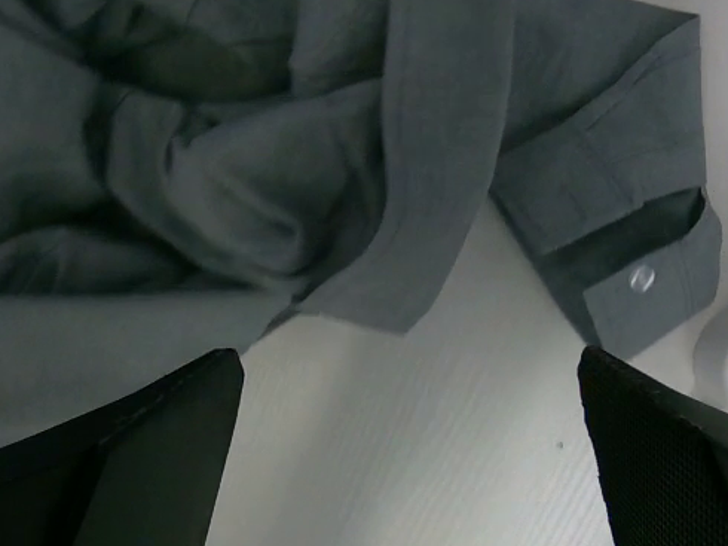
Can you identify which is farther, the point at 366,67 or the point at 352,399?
the point at 352,399

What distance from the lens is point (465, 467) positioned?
0.300 m

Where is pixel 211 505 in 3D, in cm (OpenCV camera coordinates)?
(-3.4, 5.3, 13.2)

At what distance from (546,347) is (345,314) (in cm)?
12.4

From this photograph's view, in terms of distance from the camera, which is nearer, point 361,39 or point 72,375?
point 361,39

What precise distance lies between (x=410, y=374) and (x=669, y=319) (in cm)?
12.7

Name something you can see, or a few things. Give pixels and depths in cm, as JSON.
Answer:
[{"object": "buttoned cuff", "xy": [617, 226], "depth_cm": 24.8}]

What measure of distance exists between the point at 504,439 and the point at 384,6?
0.213 m

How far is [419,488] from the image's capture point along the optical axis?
0.302 m

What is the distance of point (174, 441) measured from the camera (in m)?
0.112

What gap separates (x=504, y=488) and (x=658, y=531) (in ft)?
0.696

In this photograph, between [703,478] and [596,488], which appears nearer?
[703,478]

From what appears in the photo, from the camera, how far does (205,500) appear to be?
0.128 meters

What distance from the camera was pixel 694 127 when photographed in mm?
257

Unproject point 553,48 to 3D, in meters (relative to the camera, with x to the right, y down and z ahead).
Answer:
(0.093, -0.110, 0.281)

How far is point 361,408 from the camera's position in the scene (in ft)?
0.997

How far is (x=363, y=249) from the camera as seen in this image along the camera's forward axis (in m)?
0.198

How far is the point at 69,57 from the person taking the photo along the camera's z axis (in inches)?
9.76
